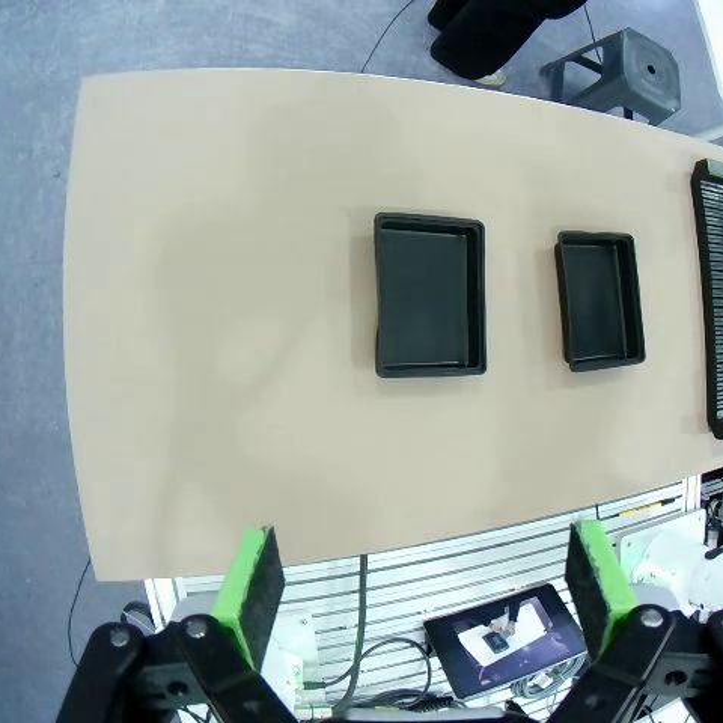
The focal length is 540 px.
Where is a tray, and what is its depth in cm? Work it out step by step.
Pixel: (431, 324)
Edges: (429, 216), (431, 375)
Apparent size = √((431 − 429)² + (375 − 216)²) = 159 px
Real size ≈ 19.0 cm
Distance = focal length × real size ÷ apparent size = 540 × 19.0 ÷ 159 = 64.5 cm
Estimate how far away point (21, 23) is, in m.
1.078
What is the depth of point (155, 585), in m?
0.669
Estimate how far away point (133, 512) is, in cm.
53.7
